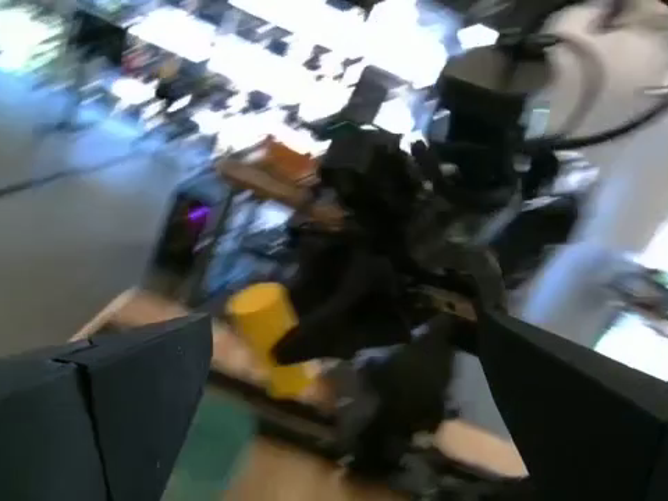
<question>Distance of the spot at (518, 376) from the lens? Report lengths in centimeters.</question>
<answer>9</answer>
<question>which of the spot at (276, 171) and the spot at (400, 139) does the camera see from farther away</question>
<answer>spot at (276, 171)</answer>
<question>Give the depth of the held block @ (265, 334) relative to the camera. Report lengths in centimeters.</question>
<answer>25</answer>
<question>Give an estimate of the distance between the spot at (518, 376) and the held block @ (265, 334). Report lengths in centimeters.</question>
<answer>18</answer>
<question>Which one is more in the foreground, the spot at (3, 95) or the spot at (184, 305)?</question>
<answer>spot at (184, 305)</answer>
